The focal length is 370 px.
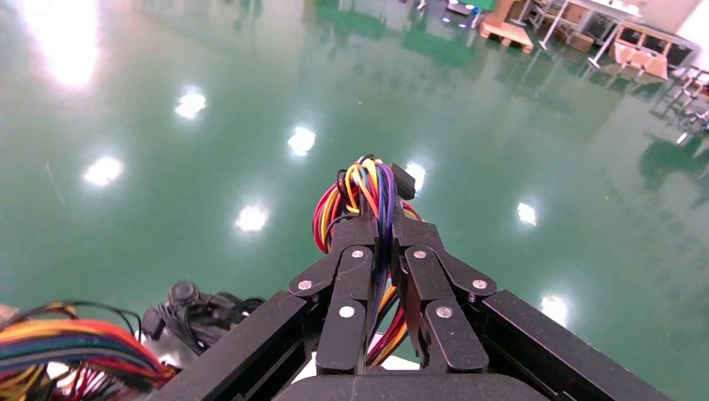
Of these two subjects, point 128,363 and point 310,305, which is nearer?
point 310,305

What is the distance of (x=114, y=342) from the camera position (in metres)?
0.233

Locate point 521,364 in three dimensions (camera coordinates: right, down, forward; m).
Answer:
(0.040, 0.039, 0.089)

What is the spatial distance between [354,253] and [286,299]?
29mm

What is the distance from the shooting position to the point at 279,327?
8.8 centimetres

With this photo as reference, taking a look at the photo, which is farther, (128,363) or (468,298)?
(128,363)

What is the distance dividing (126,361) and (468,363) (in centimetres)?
24.8

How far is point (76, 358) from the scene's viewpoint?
217 mm

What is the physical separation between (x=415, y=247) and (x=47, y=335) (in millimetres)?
226

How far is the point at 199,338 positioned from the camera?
295mm

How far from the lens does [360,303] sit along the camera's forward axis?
0.308ft

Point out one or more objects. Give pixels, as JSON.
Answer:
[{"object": "wires", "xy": [367, 188]}]

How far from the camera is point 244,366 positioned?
78mm

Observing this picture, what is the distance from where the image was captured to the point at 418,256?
4.54 inches

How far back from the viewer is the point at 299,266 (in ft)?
5.270

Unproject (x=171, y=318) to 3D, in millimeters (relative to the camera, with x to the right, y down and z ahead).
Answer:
(-150, 93, 294)

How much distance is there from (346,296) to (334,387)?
33 mm
